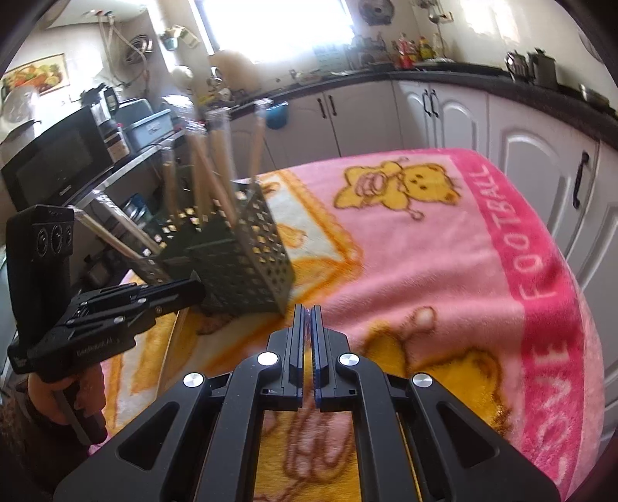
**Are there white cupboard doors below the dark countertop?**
Yes, there are white cupboard doors below the dark countertop.

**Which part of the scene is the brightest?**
The window at the back of the kitchen is the brightest part, and it looks washed out.

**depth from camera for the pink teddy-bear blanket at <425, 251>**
249 mm

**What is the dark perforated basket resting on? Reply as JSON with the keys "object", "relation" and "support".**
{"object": "dark perforated basket", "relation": "on", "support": "table covered with a pink and yellow cloth"}

